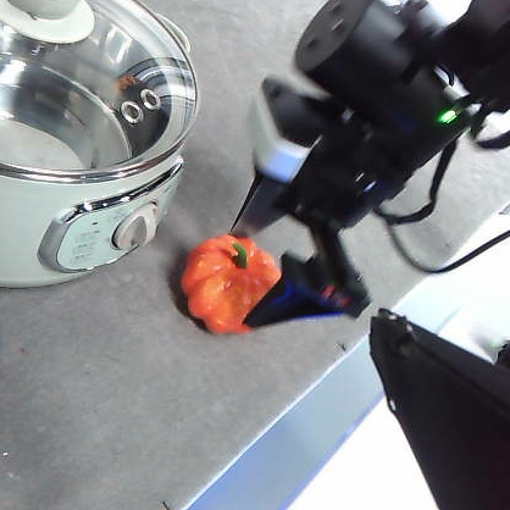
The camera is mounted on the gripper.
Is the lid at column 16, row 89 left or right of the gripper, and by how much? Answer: 15.0 centimetres to the left.
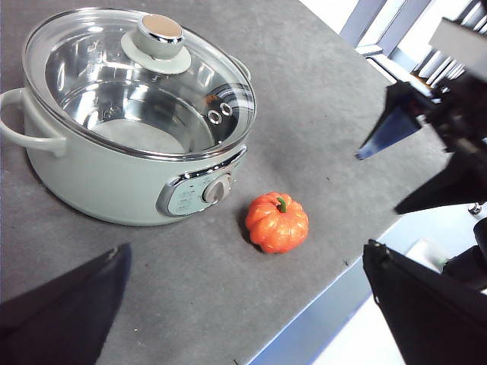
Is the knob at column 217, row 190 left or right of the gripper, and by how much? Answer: 3.5 centimetres to the left.
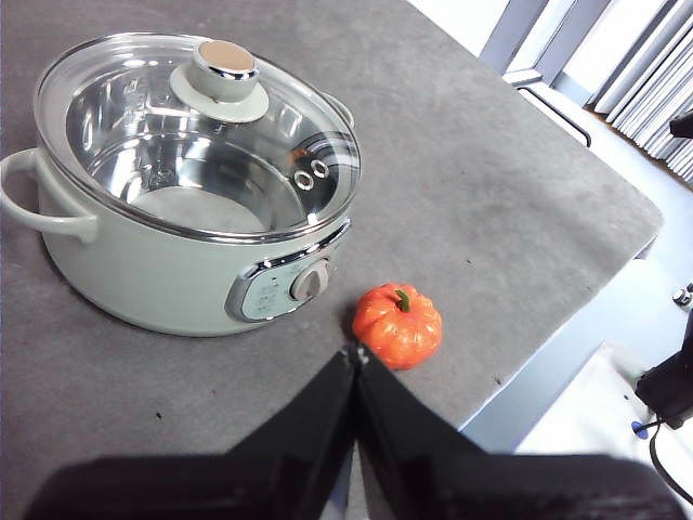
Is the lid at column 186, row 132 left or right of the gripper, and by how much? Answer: 15.7 centimetres to the left.
